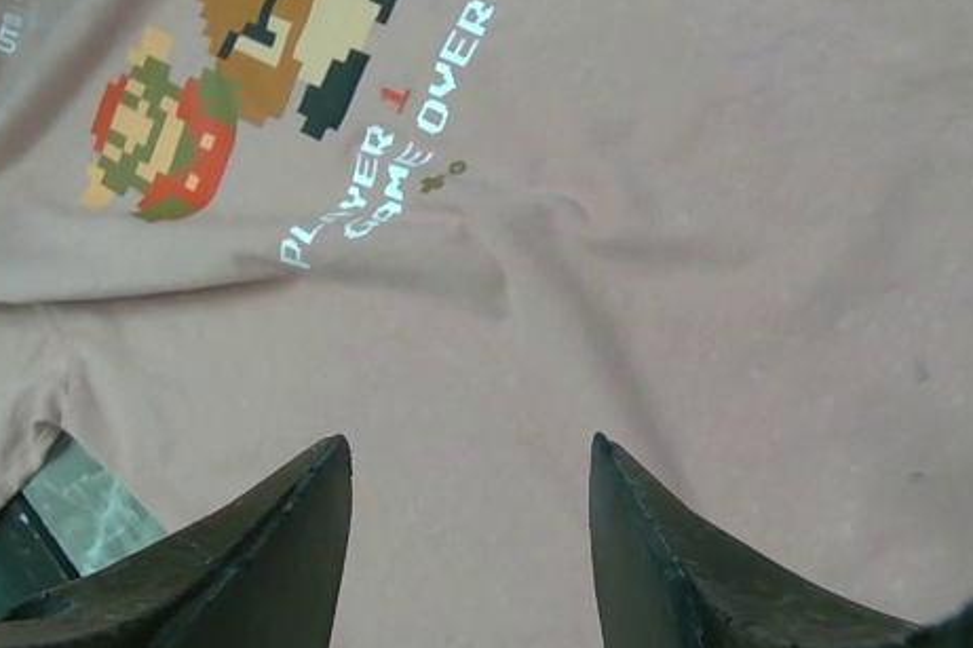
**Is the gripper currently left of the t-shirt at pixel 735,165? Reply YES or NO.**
YES

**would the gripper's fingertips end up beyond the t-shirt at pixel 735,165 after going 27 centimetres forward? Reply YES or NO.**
YES

